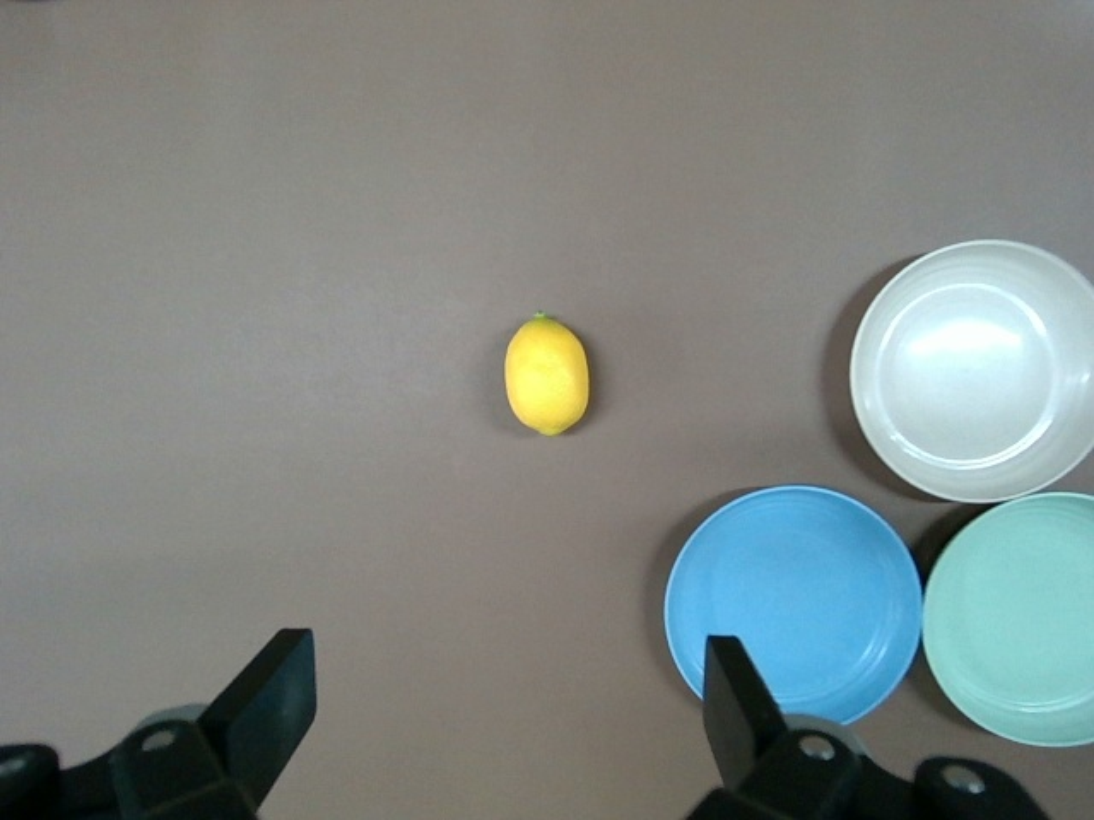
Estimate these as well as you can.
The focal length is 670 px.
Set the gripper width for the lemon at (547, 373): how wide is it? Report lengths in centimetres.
Around 6.3 cm
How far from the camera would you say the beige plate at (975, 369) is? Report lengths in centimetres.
Around 51.1 cm
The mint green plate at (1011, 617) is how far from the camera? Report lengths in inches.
Around 20.3 in
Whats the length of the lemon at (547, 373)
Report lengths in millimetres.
Around 90 mm
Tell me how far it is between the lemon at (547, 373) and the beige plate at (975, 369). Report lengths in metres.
Around 0.334 m
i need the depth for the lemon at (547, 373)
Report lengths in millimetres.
Around 480 mm
